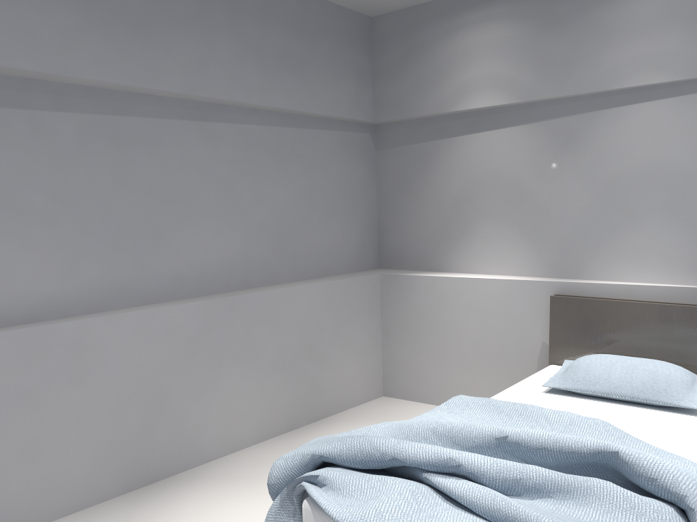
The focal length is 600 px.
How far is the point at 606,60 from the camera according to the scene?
11.2 feet

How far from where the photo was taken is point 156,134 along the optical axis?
3182mm

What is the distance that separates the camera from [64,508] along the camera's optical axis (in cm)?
278

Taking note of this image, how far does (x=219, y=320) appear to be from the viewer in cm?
335

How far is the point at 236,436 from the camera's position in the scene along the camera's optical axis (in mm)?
3464

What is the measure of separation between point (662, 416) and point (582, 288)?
3.41ft

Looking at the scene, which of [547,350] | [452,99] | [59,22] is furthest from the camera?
[452,99]

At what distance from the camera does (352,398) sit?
4.16 m

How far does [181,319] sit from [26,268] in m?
0.78

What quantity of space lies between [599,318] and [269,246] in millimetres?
1998

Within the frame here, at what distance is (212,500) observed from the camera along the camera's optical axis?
9.49 feet

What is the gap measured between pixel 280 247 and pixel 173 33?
4.65 feet

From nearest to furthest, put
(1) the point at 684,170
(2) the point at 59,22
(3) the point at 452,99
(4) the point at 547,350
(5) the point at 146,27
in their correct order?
(2) the point at 59,22
(5) the point at 146,27
(1) the point at 684,170
(4) the point at 547,350
(3) the point at 452,99

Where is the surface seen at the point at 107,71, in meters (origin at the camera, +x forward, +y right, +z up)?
(2.82, -1.13, 0.88)

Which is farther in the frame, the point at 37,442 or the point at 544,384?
the point at 544,384

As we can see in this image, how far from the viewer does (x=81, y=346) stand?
280 centimetres

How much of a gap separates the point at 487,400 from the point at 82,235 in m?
2.05

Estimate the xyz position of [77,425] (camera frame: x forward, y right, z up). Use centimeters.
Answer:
(280, -126, -76)

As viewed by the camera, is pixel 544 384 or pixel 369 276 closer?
pixel 544 384

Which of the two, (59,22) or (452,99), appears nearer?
(59,22)

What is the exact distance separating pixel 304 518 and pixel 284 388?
174 cm

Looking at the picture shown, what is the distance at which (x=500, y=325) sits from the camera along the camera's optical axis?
3.85 m

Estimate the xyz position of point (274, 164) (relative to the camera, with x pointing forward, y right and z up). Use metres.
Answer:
(3.82, -0.47, 0.61)
